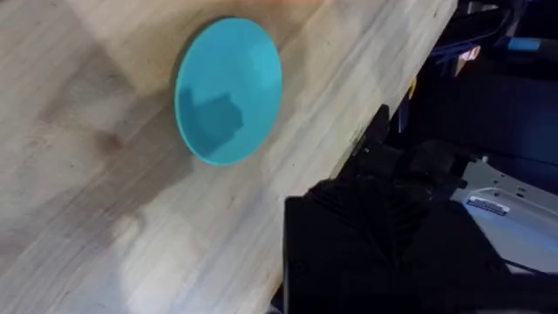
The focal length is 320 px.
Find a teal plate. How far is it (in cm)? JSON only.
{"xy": [227, 91], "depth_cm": 24.8}
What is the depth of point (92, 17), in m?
0.16
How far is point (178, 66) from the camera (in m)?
0.21
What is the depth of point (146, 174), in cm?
21.8
